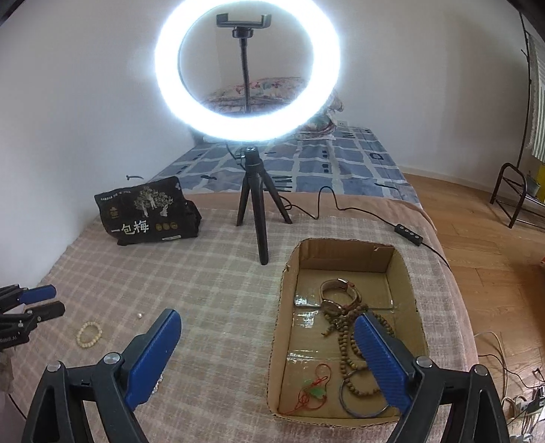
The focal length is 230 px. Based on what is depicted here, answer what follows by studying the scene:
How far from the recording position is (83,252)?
47.0cm

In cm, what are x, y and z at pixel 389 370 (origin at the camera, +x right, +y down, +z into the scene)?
(4.5, 5.4, 6.5)

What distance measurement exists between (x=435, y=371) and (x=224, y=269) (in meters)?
0.382

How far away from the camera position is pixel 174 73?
0.866ft

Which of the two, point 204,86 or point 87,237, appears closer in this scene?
point 87,237

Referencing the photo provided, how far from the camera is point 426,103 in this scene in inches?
46.93

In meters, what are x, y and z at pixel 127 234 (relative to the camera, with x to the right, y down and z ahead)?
(-0.338, 0.022, 0.466)

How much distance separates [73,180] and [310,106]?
69.4 cm

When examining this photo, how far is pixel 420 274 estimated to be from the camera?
352 mm

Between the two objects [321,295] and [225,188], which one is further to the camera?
[225,188]

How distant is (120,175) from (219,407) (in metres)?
0.820

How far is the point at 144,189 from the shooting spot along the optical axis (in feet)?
1.370

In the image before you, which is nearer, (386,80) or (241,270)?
(241,270)

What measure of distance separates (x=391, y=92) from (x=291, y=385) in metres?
1.670

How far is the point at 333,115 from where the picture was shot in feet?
3.396

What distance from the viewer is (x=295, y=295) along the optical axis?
0.339 metres

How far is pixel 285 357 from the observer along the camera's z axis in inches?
9.97
